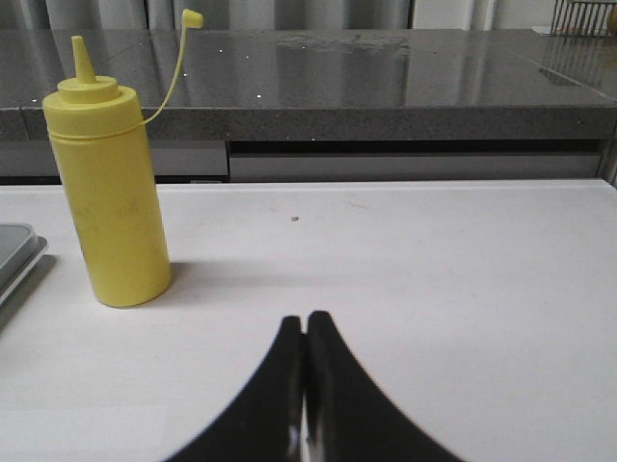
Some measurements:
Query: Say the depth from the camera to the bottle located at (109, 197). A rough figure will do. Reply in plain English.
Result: Measured from the camera, the bottle located at (109, 197) is 332mm away.
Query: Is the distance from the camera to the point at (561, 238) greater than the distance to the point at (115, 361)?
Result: yep
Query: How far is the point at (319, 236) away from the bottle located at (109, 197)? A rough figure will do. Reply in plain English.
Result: Between the point at (319, 236) and the bottle located at (109, 197), the distance is 215mm.
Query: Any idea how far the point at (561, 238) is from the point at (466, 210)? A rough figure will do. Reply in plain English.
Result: The distance from the point at (561, 238) to the point at (466, 210) is 96mm.
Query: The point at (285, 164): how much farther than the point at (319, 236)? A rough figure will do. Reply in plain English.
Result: The additional distance from the camera to the point at (285, 164), beyond the point at (319, 236), is 107mm.
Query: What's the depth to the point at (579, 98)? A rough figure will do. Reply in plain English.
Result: The point at (579, 98) sits 568mm from the camera.
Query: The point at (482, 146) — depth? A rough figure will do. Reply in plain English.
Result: From the lens, the point at (482, 146) is about 590mm away.
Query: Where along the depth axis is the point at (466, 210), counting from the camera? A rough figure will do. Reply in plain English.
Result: The point at (466, 210) is at a depth of 524mm.
